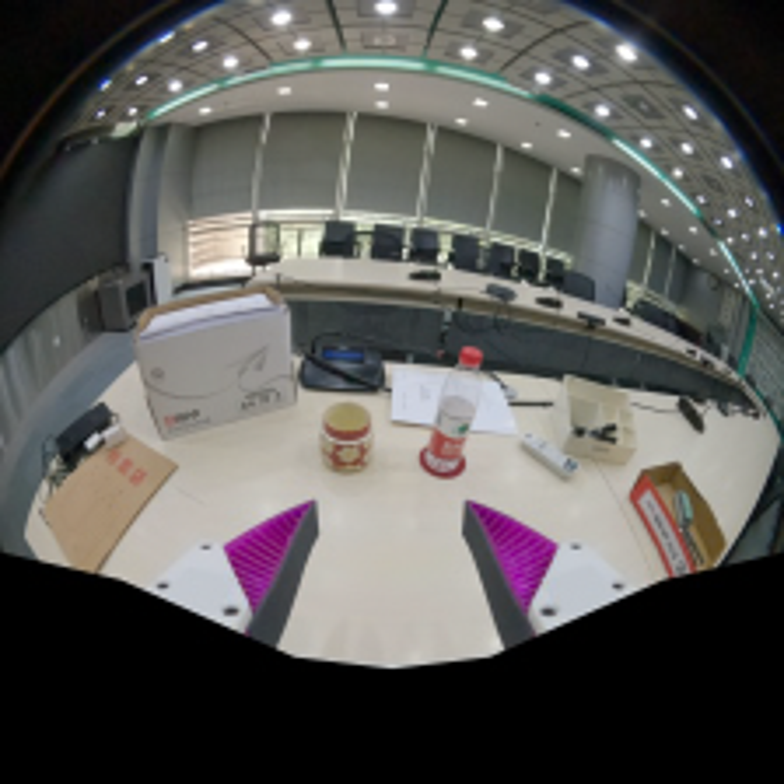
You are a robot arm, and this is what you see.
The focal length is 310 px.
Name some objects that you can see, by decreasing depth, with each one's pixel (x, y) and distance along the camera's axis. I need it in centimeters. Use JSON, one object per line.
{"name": "black office chair", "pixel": [554, 271], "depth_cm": 522.5}
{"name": "black office chair", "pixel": [526, 260], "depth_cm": 513.2}
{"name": "black office chair", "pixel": [498, 260], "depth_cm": 478.4}
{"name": "black office chair", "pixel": [425, 246], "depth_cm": 464.4}
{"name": "black office chair", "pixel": [463, 250], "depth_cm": 456.5}
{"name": "black office chair", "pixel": [264, 239], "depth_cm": 412.9}
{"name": "black office chair", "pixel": [337, 239], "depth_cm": 411.9}
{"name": "black office chair", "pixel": [386, 243], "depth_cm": 410.0}
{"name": "black office chair", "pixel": [575, 285], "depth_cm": 295.2}
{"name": "white paper sheet", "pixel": [414, 390], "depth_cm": 73.5}
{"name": "beige open box", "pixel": [579, 400], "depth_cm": 63.4}
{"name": "white remote control", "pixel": [565, 467], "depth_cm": 53.6}
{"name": "white paper sheet", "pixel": [208, 313], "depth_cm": 48.4}
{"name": "white cardboard box", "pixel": [208, 358], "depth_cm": 47.5}
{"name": "plastic bottle", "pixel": [463, 390], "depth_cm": 43.6}

